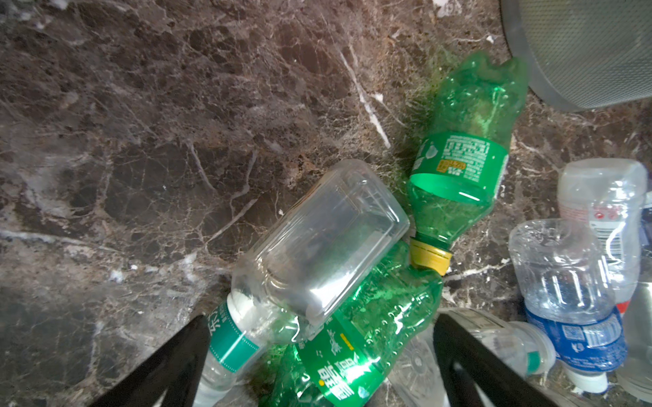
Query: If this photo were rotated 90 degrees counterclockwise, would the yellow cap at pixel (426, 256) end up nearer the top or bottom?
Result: Top
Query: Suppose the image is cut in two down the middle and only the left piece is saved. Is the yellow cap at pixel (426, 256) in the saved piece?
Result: No
